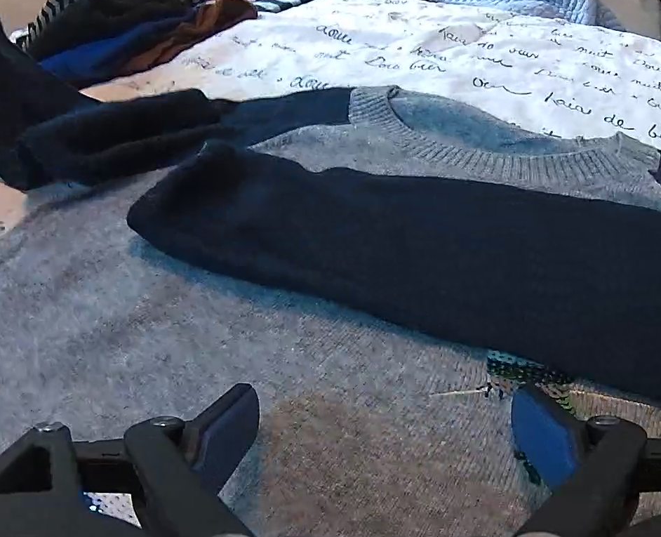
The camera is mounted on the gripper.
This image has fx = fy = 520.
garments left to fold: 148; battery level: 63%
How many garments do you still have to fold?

148 garments

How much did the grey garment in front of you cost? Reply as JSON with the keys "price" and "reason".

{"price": null, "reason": "The photo can't show what the garment cost."}

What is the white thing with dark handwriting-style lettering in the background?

It's a piece of fabric printed with script, spread out like a bed cover.

Could you estimate how far the point at <34, 45> is from the camera? Round it.

52 cm

Which of these is closer to the viewer: the point at <293, 123> or the bed @ <638, 81>?

the point at <293, 123>

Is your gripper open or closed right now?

It's open.

